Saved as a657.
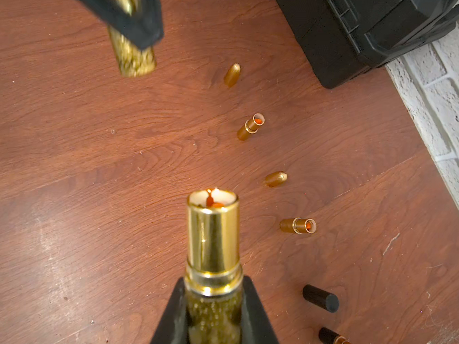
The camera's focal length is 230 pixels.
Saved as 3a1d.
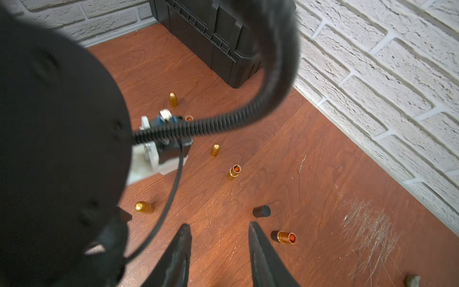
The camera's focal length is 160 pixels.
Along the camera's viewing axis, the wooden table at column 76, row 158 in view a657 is 279 mm out.
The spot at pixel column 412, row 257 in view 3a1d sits 364 mm from the camera.
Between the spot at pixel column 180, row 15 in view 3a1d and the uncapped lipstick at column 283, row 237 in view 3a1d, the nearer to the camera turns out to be the uncapped lipstick at column 283, row 237 in view 3a1d.
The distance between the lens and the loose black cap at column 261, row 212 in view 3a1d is 306 mm.
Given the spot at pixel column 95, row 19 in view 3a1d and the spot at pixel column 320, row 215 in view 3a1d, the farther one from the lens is the spot at pixel column 95, row 19 in view 3a1d.
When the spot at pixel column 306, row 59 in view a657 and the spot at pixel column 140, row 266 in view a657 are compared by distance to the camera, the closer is the spot at pixel column 140, row 266 in view a657.
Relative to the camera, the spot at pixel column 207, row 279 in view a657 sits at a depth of 70 mm.
